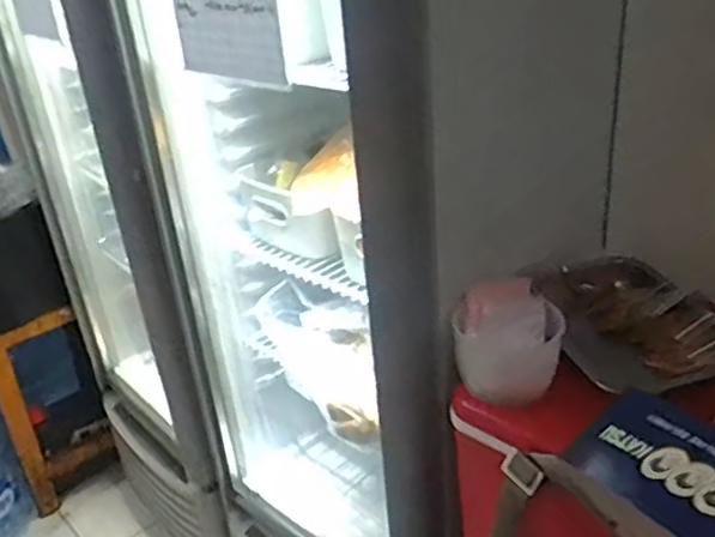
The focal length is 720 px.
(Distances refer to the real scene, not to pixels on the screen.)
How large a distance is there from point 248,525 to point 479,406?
0.755 meters

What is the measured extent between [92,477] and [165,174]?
3.744 ft

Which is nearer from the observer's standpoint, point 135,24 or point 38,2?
point 135,24

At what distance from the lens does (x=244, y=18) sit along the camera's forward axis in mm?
826

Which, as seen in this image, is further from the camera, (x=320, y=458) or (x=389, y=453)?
(x=320, y=458)

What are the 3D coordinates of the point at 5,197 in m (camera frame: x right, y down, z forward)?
(-0.767, -0.155, 1.565)

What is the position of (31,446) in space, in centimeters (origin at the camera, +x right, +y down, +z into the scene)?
(-81.1, 44.3, 178.8)

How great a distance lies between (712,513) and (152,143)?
961 mm

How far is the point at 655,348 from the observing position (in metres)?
0.858

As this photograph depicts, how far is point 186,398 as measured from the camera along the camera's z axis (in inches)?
53.96

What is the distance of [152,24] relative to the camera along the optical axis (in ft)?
3.368

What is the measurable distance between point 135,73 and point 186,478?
0.927 m

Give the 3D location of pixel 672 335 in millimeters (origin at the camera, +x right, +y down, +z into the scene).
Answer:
(372, 78, 848)

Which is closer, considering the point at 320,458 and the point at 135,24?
the point at 135,24

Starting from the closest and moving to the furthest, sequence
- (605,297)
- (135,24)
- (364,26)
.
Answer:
(364,26) < (605,297) < (135,24)

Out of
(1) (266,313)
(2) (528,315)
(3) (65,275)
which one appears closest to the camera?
(2) (528,315)

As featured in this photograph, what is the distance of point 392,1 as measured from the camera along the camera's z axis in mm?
691

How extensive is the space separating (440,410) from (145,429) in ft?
3.485

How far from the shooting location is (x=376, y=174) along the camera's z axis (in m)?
0.756

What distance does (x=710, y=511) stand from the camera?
29.1 cm

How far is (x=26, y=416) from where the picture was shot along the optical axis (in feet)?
5.854

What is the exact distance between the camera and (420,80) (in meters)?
0.741

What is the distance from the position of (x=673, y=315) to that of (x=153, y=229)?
32.06 inches
